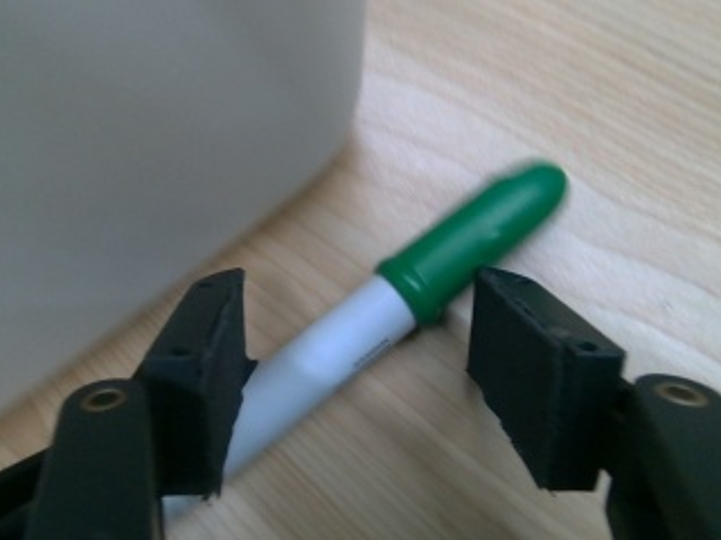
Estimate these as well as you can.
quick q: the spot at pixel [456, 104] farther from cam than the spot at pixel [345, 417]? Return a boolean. true
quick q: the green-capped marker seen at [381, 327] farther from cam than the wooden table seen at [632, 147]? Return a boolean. false
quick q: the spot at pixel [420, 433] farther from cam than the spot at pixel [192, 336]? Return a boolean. true
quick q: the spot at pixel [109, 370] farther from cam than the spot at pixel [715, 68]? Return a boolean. false
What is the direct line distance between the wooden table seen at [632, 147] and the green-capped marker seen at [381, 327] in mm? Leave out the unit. 79
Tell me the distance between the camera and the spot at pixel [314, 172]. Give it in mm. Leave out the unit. 108
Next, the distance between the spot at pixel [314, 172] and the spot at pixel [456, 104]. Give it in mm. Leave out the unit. 48
